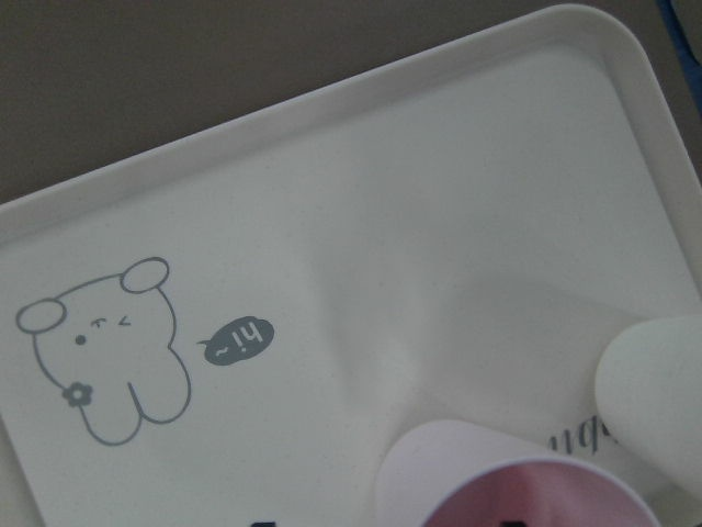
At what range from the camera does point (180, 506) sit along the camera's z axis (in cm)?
19.6

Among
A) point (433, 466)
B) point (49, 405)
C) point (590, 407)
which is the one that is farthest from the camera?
point (590, 407)

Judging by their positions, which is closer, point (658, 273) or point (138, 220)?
point (138, 220)

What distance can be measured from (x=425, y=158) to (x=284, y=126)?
0.060 metres

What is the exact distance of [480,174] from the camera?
0.715 ft

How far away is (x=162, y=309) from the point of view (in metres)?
0.200

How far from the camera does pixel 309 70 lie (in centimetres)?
21.4

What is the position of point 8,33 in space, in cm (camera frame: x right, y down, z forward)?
(-13.7, -9.3, 20.1)

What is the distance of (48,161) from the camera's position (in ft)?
0.657

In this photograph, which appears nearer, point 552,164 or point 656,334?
point 656,334

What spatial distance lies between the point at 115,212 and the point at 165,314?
44 millimetres

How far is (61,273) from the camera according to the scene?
0.644 ft

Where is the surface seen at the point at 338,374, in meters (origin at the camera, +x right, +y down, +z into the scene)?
(-0.005, 0.044, 0.206)

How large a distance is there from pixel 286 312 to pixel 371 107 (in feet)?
0.303

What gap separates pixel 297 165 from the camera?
20.9cm

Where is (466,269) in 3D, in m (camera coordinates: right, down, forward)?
(0.049, 0.001, 0.215)

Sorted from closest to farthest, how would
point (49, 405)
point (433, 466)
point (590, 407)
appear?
point (433, 466) < point (49, 405) < point (590, 407)

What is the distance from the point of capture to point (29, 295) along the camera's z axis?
0.194 metres

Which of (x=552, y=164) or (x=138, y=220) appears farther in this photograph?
(x=552, y=164)

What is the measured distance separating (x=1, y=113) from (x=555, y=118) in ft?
0.748

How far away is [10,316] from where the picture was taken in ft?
0.634

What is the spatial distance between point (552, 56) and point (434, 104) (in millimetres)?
58

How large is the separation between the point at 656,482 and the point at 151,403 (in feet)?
0.701
